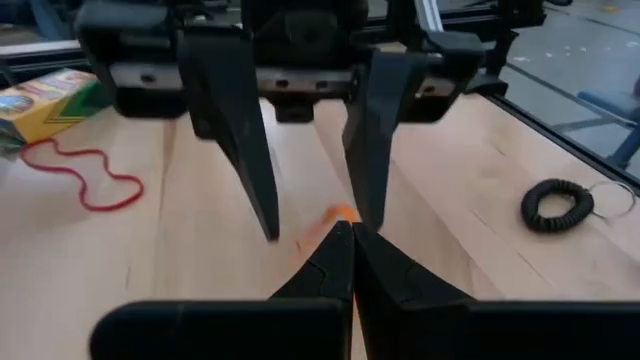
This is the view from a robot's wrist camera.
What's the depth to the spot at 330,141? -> about 11.6 inches
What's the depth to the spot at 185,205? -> about 9.2 inches
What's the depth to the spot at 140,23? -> about 5.0 inches
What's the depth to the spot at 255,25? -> about 5.8 inches
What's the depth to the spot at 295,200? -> about 9.3 inches
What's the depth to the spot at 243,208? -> about 9.1 inches
